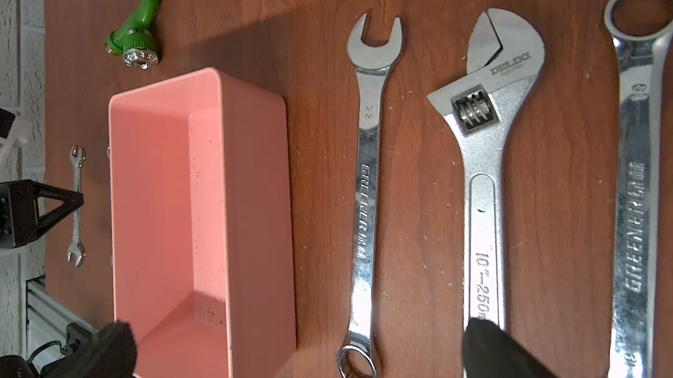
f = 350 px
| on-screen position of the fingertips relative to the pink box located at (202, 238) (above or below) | below |
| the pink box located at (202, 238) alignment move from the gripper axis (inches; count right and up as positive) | [-4.4, -6.1] |
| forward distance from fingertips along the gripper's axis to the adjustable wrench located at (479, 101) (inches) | 5.1 |
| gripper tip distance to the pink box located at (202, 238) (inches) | 11.7 |
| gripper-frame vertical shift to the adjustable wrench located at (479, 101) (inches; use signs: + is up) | +0.8 |
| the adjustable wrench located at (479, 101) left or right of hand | right |
